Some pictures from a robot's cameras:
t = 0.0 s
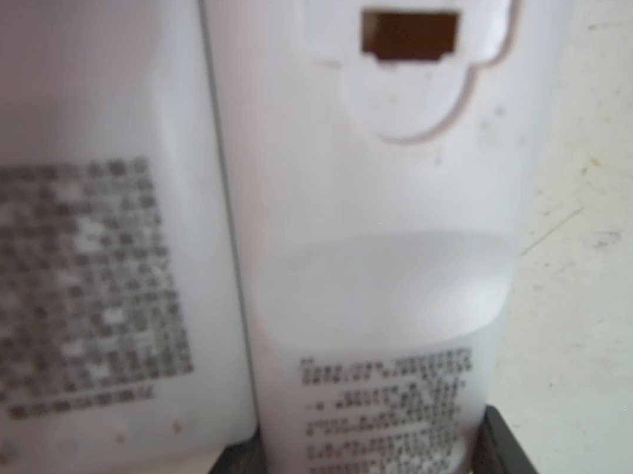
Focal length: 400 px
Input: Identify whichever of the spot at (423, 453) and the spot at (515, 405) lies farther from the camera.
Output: The spot at (515, 405).
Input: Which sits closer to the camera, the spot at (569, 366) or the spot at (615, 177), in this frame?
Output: The spot at (615, 177).
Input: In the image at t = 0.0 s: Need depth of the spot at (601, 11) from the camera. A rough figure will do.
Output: 6 cm.
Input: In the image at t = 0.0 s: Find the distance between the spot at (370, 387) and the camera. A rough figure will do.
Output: 7 cm.
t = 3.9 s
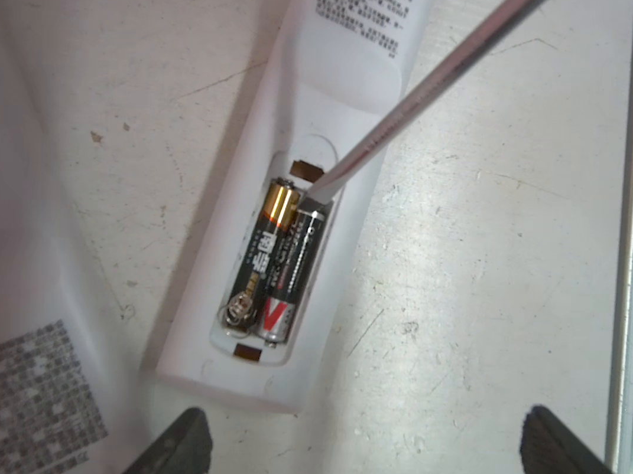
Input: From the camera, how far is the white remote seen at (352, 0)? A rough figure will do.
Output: 13 cm.
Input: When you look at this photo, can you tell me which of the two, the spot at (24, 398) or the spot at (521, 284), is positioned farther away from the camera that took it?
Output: The spot at (521, 284).
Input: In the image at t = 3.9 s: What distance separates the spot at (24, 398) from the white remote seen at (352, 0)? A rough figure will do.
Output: 15 cm.
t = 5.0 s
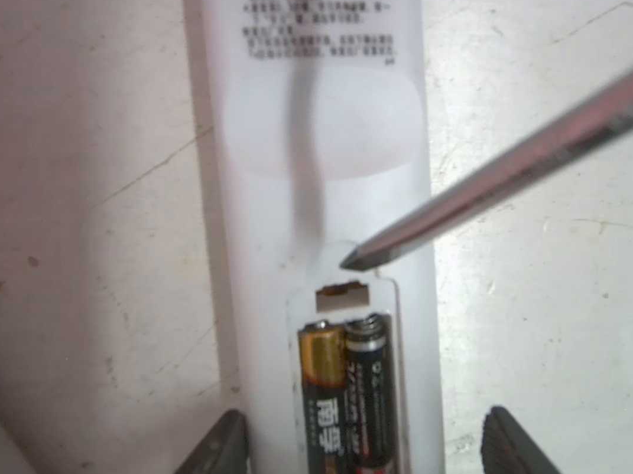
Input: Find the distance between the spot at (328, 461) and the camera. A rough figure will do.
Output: 9 cm.
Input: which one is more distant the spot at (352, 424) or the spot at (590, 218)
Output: The spot at (590, 218).
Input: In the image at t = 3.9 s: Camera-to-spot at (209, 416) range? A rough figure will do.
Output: 15 cm.
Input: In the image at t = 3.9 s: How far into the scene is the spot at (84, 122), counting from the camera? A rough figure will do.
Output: 14 cm.
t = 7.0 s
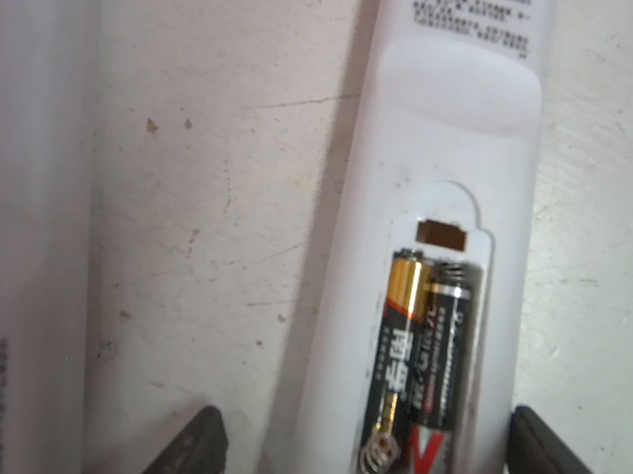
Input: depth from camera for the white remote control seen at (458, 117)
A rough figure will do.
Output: 9 cm.
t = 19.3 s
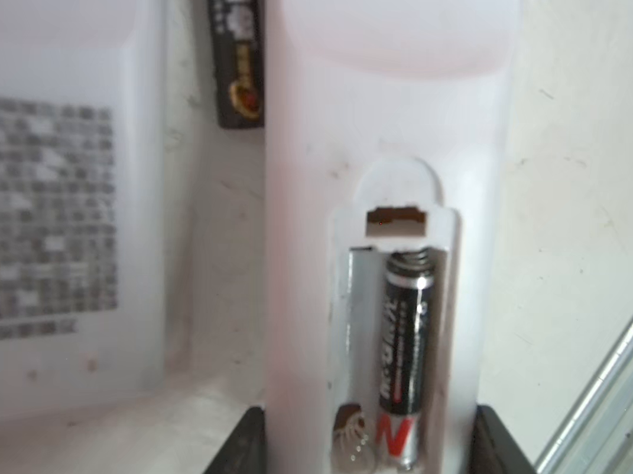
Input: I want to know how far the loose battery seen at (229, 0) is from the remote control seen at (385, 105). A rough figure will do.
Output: 3 cm.
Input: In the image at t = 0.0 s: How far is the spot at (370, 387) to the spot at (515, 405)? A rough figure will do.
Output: 7 cm.
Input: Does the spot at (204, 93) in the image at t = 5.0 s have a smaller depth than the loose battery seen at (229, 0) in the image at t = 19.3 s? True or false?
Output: False.
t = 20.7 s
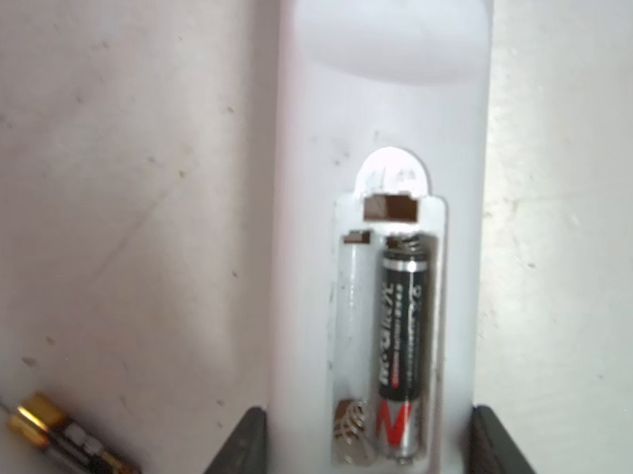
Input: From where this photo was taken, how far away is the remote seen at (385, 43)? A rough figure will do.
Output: 8 cm.
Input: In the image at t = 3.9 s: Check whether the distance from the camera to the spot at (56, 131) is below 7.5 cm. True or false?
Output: False.
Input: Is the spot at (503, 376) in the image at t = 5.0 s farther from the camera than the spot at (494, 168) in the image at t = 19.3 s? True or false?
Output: True.
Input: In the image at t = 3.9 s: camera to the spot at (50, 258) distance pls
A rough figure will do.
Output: 12 cm.
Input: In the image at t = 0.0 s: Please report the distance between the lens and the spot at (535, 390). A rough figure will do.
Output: 11 cm.
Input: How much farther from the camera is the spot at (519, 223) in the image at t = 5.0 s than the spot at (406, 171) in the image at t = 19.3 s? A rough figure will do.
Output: 4 cm.
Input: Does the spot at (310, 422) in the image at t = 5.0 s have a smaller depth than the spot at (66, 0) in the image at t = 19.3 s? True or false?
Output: False.
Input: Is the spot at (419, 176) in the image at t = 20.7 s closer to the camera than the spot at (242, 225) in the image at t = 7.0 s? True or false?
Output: True.
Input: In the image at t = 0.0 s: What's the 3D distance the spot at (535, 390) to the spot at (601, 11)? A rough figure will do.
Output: 9 cm.
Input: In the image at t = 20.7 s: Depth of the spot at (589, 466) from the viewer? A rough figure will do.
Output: 14 cm.
